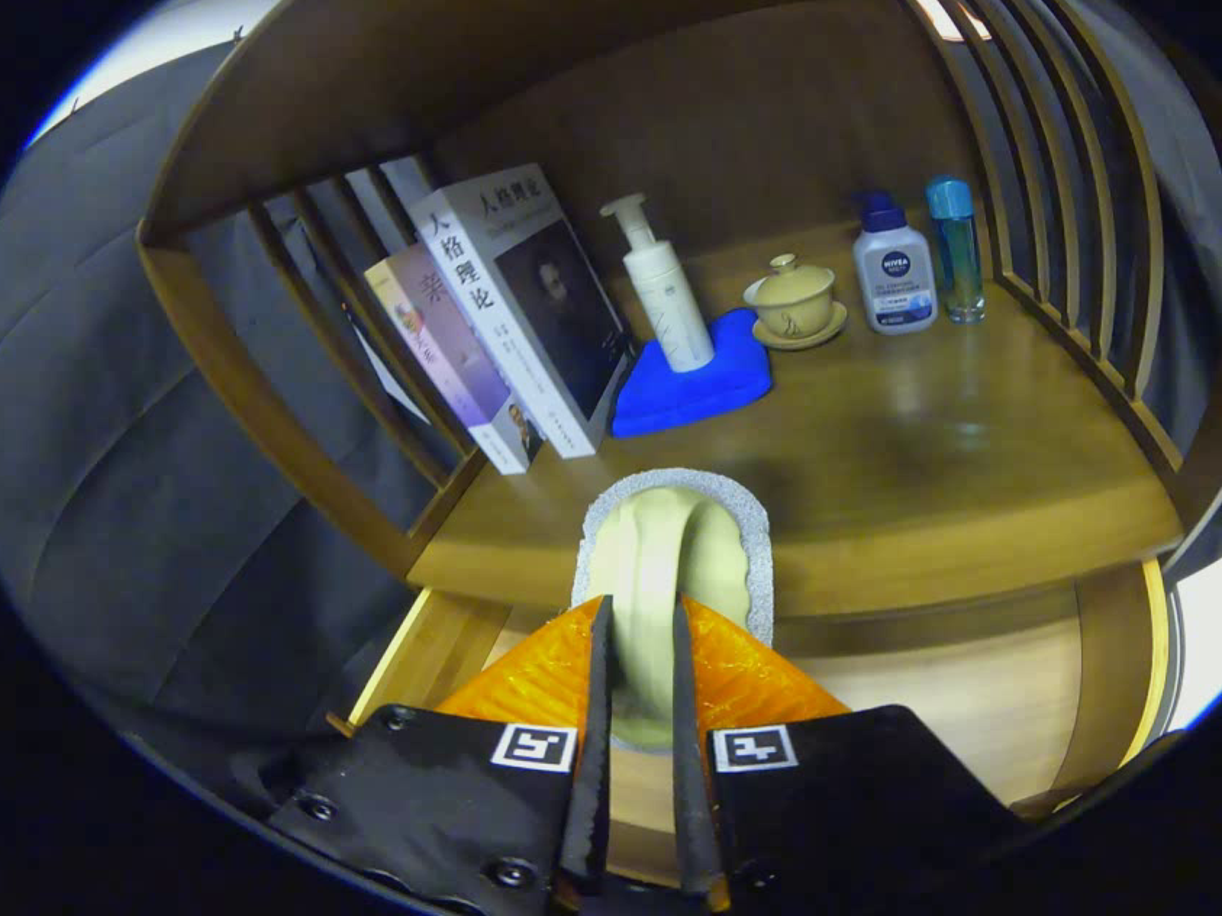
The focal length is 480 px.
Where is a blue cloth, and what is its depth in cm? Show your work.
Location: (664, 399)
Opposite edges: (617, 402), (764, 348)
Size in pixels = √((764 − 617)² + (402 − 348)²) = 157 px
Physical size ≈ 13.4 cm
Depth = focal length × physical size ÷ size in pixels = 480 × 13.4 ÷ 157 = 41.0 cm
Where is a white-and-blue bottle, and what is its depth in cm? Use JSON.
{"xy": [890, 247], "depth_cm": 31.3}
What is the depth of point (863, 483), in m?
0.263
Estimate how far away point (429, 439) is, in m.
0.403
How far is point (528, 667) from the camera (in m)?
0.094
